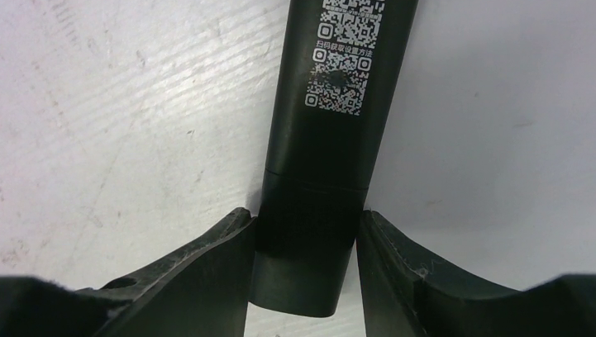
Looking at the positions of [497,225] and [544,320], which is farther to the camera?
[497,225]

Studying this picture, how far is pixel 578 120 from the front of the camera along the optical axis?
126 mm

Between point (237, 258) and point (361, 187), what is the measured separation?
0.051m

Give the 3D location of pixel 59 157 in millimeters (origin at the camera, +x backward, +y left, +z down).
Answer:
(-158, 103, -5)

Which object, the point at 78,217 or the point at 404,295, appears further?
the point at 78,217

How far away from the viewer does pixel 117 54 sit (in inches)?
5.45

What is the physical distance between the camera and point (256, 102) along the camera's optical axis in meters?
0.139

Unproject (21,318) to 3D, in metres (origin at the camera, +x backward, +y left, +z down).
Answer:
(-0.034, 0.026, 0.014)

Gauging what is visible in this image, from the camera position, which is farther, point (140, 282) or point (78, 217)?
point (78, 217)

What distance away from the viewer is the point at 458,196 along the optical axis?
0.142 meters

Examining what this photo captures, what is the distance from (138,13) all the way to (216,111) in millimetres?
44

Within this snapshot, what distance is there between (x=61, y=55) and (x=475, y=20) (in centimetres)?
15.3

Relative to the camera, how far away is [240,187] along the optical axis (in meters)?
0.153

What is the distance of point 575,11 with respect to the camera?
11.4cm

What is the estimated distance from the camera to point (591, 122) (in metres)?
0.126

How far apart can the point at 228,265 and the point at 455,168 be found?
93mm

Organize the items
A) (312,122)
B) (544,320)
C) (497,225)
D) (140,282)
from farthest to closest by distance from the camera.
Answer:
(497,225) > (312,122) > (140,282) > (544,320)

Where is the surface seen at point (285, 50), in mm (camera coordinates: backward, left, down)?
(-118, 4, -39)

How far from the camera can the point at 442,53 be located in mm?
123

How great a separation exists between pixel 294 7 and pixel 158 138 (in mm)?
77

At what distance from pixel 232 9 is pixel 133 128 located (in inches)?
2.48

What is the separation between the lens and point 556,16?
0.377 feet

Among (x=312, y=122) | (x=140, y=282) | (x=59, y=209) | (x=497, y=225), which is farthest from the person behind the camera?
(x=59, y=209)
